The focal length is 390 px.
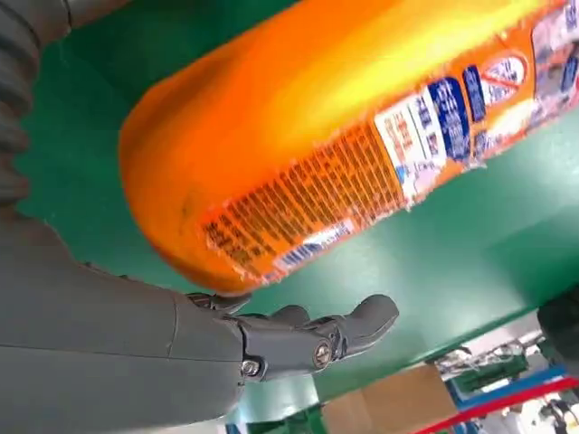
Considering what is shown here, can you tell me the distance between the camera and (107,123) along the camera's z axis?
0.162 metres

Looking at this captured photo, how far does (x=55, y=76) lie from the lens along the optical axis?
0.140m

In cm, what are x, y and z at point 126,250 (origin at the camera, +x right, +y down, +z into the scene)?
(-9.6, 2.0, 23.3)

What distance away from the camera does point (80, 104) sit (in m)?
0.152

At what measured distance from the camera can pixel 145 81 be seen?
15.1cm

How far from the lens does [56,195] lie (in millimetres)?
186

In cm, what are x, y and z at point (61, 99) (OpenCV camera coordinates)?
(-8.6, -4.4, 14.8)

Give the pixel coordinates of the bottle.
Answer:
(318, 136)

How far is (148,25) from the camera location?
13.4cm

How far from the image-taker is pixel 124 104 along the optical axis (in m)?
0.157

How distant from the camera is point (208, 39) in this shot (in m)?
0.143
